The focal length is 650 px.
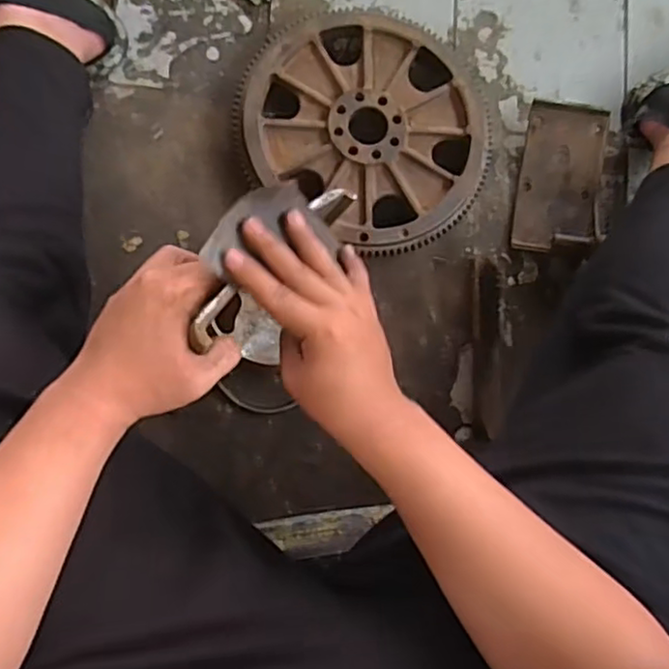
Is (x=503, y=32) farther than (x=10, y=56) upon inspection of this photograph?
Yes

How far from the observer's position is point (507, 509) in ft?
1.485

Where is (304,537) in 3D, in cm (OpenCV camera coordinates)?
(-3.0, 21.0, 67.9)

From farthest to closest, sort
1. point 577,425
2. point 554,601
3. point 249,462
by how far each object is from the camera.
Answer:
point 249,462 → point 577,425 → point 554,601

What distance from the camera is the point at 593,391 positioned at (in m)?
0.585

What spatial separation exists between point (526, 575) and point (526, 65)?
691 millimetres

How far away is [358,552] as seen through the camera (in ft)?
1.901

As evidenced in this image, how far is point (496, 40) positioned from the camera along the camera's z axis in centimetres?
85.7

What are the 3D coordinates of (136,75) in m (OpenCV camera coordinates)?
(-0.239, -0.316, 0.814)

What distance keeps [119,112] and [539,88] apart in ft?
1.780

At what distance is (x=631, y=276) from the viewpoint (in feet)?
2.233

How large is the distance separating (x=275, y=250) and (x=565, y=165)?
1.676 ft

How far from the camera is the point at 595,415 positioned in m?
0.568

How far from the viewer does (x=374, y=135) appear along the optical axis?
2.609ft

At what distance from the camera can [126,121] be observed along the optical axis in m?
0.810

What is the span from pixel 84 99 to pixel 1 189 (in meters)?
0.218

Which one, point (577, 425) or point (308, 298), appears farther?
point (577, 425)

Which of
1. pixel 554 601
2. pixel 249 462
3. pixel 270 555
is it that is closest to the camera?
pixel 554 601

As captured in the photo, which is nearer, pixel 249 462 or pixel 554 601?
pixel 554 601

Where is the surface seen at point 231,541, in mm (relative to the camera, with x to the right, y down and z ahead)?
(-78, 160, 509)

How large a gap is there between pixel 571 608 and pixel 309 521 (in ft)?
1.274

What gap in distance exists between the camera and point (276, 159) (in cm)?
80.0

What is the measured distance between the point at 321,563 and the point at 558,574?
0.230 metres
